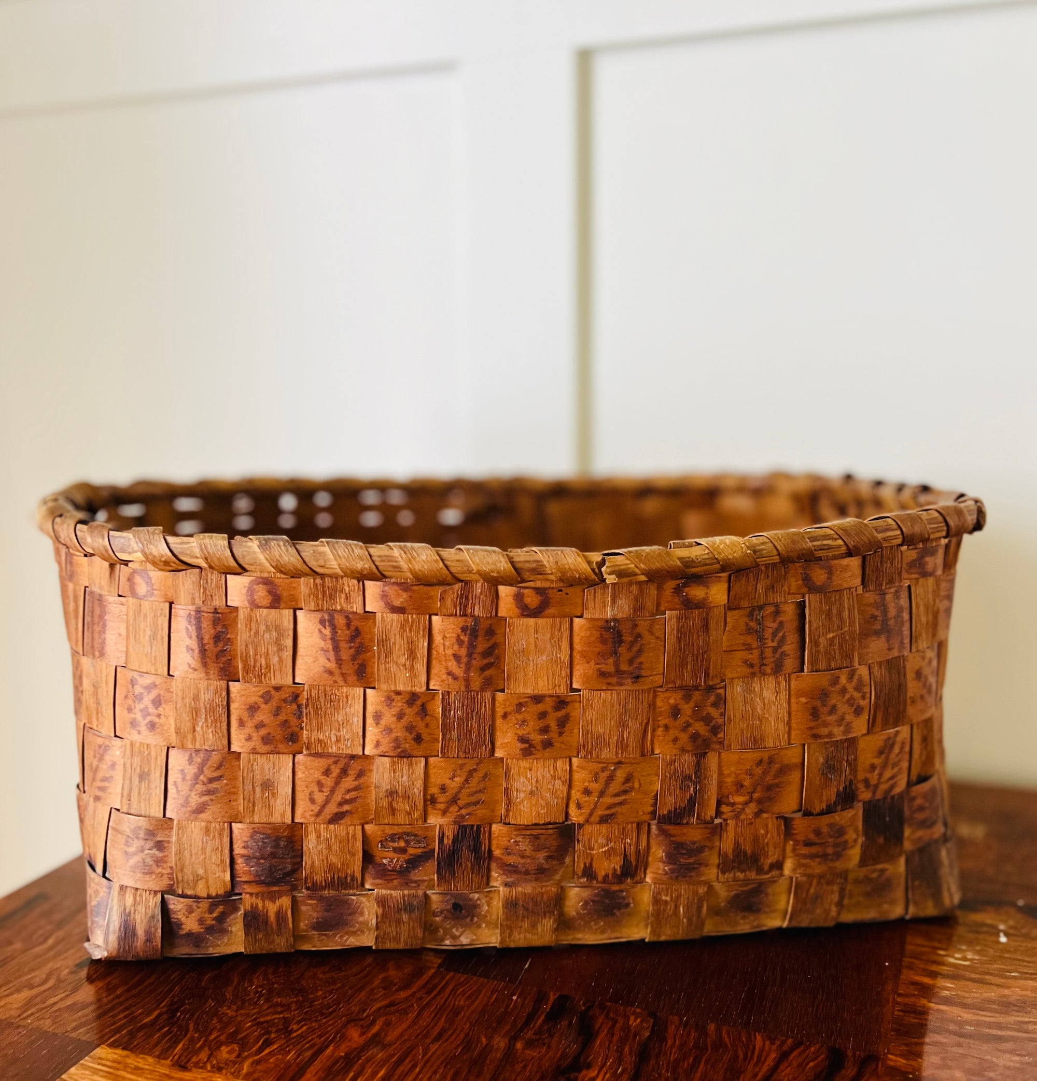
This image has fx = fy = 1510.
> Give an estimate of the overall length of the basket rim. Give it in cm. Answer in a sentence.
The longest visible dimension of the basket rim is 37.7 cm.
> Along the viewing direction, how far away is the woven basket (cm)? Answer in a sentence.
In this image, the depth of the woven basket is roughly 61.0 cm.
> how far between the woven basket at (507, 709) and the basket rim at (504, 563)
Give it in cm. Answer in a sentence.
Going straight from the woven basket at (507, 709) to the basket rim at (504, 563) covers 6.1 cm.
